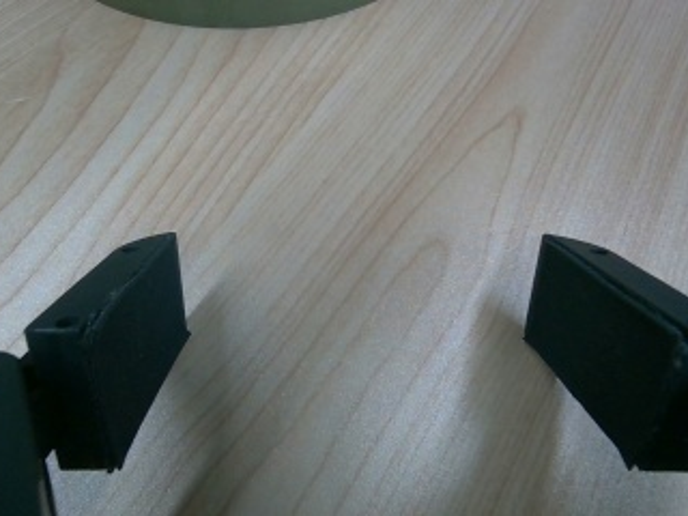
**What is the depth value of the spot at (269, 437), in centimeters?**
Looks like 9.3 centimeters.

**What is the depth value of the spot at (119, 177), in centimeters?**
Looks like 11.8 centimeters.

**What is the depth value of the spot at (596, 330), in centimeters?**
Looks like 7.6 centimeters.

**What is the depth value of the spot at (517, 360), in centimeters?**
Looks like 10.3 centimeters.

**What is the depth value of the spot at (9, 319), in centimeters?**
Looks like 10.1 centimeters.

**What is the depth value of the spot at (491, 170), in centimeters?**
Looks like 12.5 centimeters.

